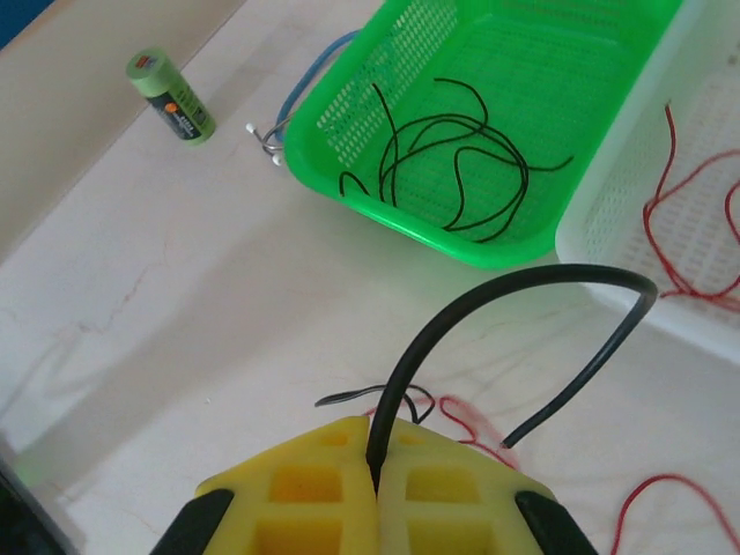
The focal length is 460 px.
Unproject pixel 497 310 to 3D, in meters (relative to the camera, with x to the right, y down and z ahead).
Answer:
(0.116, 0.029, 0.404)

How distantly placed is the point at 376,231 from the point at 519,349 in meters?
0.18

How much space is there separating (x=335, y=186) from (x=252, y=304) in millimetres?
161

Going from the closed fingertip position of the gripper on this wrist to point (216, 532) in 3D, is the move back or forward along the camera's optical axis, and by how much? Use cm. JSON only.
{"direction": "back", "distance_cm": 3.9}

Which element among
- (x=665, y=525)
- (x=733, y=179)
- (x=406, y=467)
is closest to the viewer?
(x=406, y=467)

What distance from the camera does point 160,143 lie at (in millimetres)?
594

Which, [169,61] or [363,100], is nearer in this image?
[363,100]

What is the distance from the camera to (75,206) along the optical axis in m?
0.58

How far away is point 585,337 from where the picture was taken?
0.38 metres

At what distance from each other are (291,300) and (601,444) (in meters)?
0.30

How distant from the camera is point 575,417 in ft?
1.17

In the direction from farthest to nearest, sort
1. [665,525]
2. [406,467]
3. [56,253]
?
[56,253] → [665,525] → [406,467]

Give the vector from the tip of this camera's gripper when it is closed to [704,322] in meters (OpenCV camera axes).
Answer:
(0.199, -0.007, 0.174)

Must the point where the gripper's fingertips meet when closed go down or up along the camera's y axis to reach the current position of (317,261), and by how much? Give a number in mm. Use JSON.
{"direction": "up", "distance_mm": 50}

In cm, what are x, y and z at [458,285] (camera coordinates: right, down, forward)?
(8.4, 0.7, 42.2)

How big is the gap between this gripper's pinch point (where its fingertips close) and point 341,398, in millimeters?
318

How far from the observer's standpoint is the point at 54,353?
49.3 centimetres

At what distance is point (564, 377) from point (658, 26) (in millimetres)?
341

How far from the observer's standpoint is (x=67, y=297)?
521 mm

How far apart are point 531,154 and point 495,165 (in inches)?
1.46

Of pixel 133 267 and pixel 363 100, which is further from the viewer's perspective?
pixel 133 267

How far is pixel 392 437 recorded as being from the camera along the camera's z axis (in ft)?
0.27

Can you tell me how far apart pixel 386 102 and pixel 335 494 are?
18.92 inches

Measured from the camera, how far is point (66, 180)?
23.96 inches

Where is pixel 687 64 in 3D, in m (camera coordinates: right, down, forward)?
(0.273, -0.182, 0.385)

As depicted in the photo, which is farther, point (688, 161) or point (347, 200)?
point (688, 161)

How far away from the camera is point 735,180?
0.40 m
